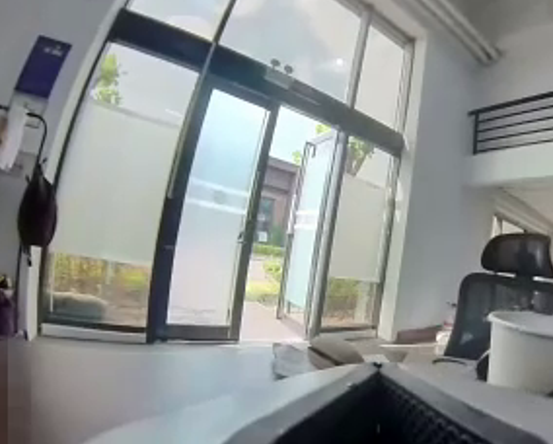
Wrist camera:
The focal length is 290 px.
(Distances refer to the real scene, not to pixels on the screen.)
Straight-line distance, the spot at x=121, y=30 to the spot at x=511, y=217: 20.2 feet.
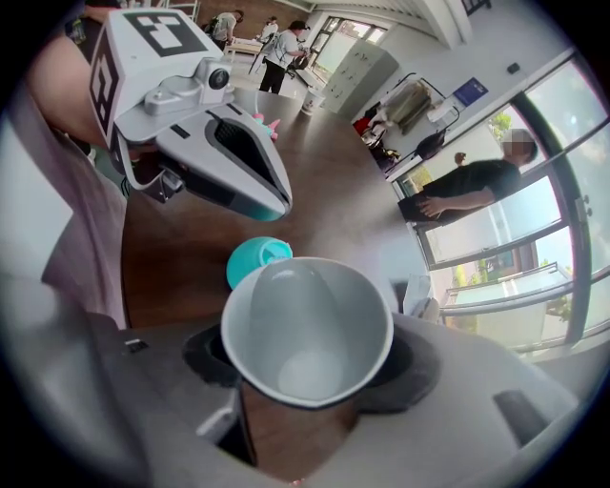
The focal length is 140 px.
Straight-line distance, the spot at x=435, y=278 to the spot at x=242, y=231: 10.3 feet.
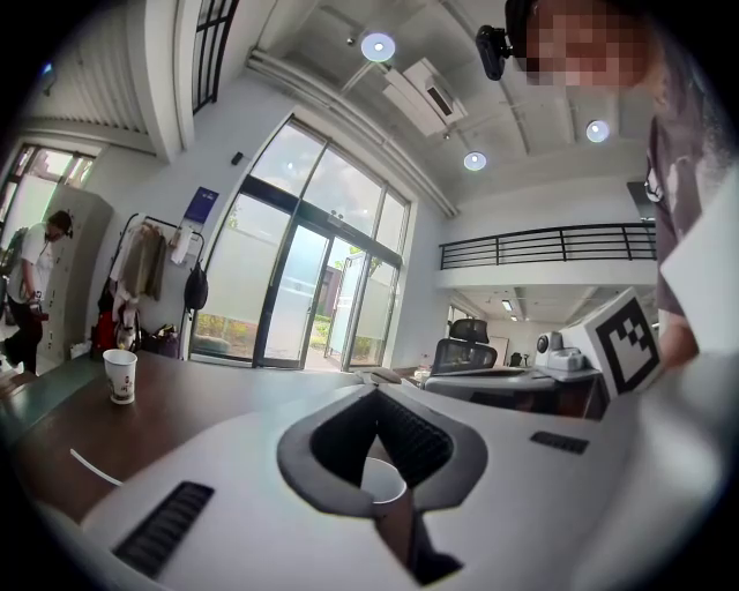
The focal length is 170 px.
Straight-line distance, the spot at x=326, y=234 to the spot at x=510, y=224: 13.7 feet.
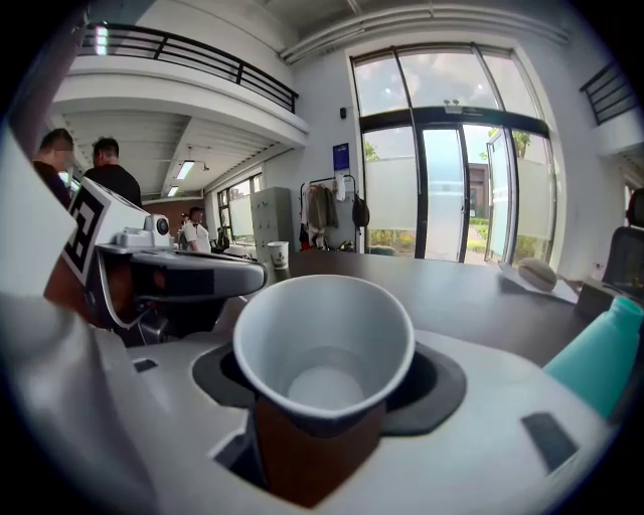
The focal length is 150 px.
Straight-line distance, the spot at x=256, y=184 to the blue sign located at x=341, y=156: 9.3 feet.
